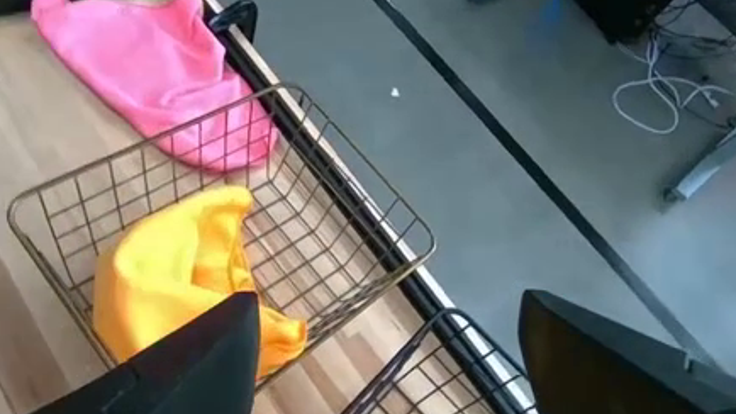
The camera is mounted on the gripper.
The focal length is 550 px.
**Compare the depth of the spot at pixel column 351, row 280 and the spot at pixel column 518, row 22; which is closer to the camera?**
spot at pixel column 351, row 280

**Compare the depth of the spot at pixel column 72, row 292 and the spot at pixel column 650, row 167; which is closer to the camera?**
spot at pixel column 72, row 292

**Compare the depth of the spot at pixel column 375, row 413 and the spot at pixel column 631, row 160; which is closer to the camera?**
spot at pixel column 375, row 413

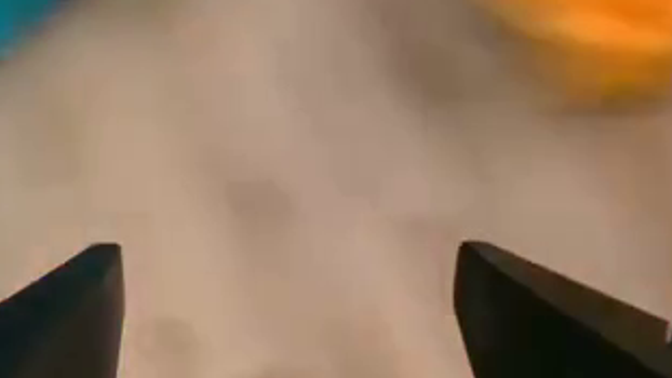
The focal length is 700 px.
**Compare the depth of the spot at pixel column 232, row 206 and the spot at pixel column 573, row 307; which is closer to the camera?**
spot at pixel column 573, row 307

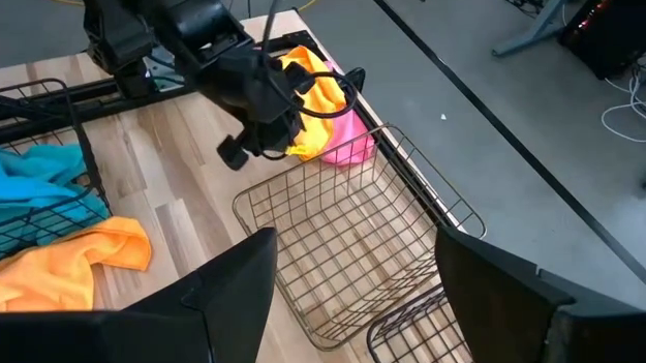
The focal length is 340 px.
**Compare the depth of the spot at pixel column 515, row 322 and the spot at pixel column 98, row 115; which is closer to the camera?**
spot at pixel column 515, row 322

